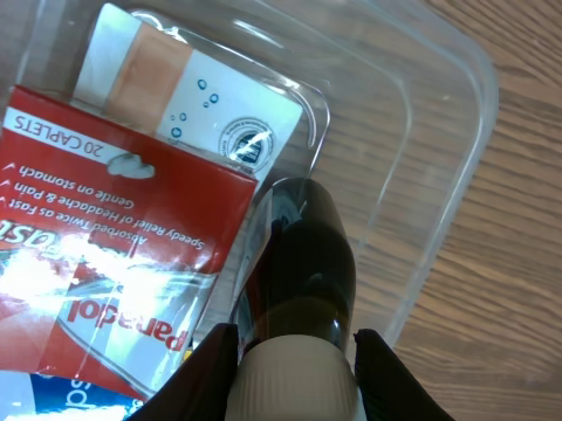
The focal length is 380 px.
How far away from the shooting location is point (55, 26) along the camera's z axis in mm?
161

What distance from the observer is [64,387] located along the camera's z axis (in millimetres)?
164

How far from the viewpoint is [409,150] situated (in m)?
0.215

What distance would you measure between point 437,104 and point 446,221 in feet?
0.238

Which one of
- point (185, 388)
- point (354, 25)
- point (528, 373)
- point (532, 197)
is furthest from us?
point (528, 373)

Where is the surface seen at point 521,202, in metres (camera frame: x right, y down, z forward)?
(0.160, -0.005, 0.246)

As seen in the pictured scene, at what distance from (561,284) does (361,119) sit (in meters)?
0.210

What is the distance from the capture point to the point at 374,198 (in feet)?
0.715

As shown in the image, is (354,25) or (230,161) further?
(354,25)

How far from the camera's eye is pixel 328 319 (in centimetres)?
9.0

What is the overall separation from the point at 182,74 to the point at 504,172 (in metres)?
0.205

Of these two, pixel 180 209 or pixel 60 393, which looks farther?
pixel 60 393

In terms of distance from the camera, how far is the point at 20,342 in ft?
0.397

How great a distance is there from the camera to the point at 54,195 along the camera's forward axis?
0.110m

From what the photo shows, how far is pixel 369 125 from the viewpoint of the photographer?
20.5 centimetres

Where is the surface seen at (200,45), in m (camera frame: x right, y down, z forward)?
(-0.037, -0.076, 0.175)

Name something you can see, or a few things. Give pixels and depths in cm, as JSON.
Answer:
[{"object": "glossy dark bottle", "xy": [310, 263], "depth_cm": 10.1}, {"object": "red carton", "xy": [94, 234], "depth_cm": 11.4}]

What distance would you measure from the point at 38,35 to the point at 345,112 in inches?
5.61
